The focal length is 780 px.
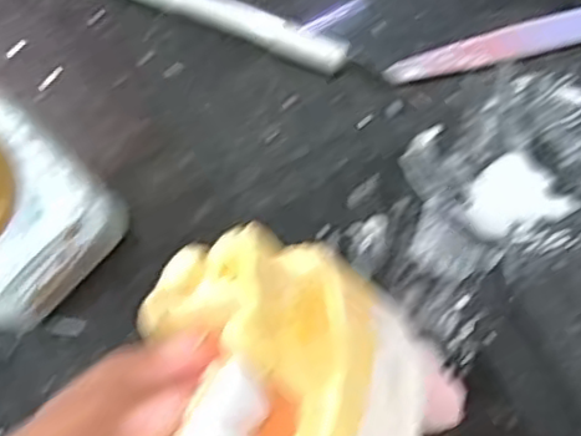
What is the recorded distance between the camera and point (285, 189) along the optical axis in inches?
8.45

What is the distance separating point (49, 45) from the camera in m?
0.221

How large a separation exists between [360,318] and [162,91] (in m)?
0.113

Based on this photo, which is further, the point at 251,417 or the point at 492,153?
the point at 492,153

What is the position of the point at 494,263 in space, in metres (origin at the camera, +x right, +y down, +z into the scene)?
(0.055, 0.012, 0.212)

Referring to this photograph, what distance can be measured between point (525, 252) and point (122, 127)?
11.6cm

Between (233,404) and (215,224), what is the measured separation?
3.90 inches

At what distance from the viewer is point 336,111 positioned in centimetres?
21.8

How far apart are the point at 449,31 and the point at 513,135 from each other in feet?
0.116

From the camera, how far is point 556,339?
210mm

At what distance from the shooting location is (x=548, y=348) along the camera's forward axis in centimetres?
21.0

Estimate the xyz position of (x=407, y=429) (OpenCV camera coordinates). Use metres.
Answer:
(0.019, 0.034, 0.130)

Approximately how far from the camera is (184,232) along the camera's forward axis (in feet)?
0.699

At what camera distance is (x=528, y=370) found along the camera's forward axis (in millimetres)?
208

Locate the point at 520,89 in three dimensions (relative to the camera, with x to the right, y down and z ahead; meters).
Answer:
(0.066, -0.037, 0.220)

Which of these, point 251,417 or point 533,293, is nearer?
point 251,417

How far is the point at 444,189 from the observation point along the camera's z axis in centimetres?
21.5

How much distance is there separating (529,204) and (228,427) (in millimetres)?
126

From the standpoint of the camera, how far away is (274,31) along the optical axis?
0.214 meters

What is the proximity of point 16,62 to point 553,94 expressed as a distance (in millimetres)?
153

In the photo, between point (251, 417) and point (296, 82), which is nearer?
point (251, 417)
